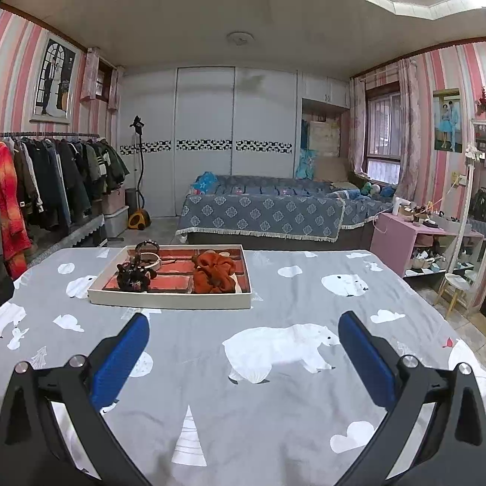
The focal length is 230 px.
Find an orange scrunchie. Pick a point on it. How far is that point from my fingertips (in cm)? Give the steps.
Where the fingertips would meet: at (244, 309), depth ≈ 12.9 cm
Orange scrunchie: at (211, 277), depth ≈ 41.5 cm
Forward = object depth - fingertip depth = 41.5 - 12.9 = 28.6 cm
Right of the fingertips ≈ -5.7 cm
Down from the fingertips ≈ 2.2 cm
Total distance = √(forward² + right² + down²) = √(28.6² + (-5.7)² + 2.2²) = 29.2 cm
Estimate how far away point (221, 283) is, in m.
0.407
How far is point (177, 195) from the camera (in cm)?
360.2
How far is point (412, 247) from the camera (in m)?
1.434
